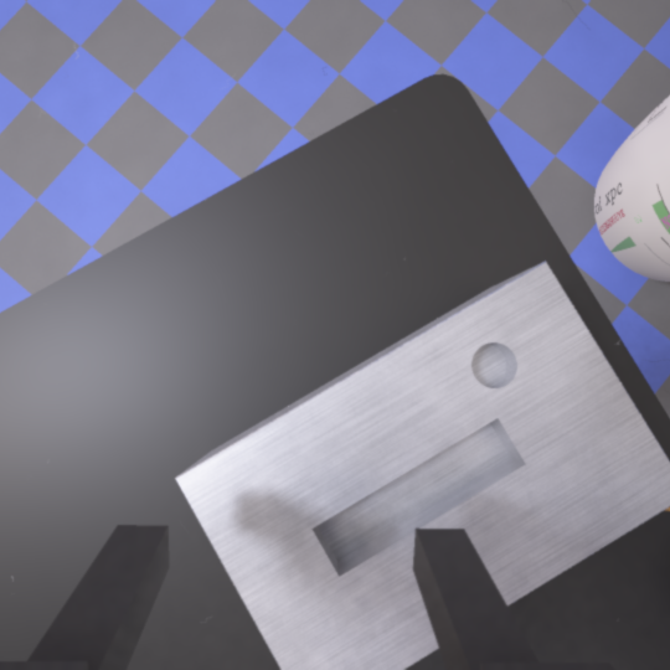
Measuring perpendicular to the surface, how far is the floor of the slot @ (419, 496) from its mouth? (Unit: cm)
1.5 centimeters
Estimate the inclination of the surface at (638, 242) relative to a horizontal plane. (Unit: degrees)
83 deg
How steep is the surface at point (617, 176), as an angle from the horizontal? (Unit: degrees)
83 deg
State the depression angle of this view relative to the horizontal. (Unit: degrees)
85 deg
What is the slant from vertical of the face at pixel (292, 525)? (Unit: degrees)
90 deg
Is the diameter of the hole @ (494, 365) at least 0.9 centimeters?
Yes
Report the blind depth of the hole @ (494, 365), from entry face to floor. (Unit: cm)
1.1 centimeters
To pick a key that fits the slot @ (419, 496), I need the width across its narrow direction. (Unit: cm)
1.9 centimeters
